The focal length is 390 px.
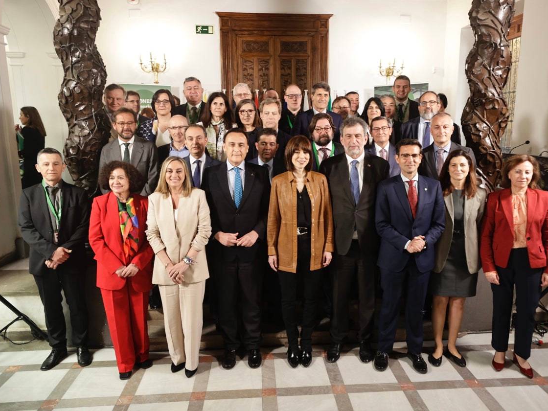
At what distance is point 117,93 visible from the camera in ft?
15.1

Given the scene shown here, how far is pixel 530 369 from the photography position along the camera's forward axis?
3093 millimetres

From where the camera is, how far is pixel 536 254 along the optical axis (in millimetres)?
2895

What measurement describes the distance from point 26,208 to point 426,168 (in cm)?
338

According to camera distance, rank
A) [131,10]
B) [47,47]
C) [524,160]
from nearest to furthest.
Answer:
[524,160]
[47,47]
[131,10]

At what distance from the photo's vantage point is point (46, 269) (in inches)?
125

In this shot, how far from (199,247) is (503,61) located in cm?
341

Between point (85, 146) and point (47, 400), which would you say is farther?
point (85, 146)

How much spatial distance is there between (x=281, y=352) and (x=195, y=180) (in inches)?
67.1

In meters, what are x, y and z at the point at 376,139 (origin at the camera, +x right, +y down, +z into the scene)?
(0.96, -0.62, 3.63)

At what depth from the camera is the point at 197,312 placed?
3.05m

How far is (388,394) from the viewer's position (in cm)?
288

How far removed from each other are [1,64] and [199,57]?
441cm

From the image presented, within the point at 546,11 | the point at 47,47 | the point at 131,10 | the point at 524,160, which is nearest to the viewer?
the point at 524,160

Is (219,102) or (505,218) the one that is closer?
(505,218)

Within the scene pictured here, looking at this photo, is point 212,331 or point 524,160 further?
point 212,331

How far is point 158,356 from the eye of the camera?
11.3 feet

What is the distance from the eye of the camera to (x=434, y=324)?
330cm

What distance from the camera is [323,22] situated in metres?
8.47

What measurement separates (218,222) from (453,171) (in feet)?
6.14

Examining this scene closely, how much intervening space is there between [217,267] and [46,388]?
1.63 m

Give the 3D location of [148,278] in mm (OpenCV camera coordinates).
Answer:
(-1013, 588, 3126)

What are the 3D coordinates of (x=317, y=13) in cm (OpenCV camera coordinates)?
(95, -416, 840)
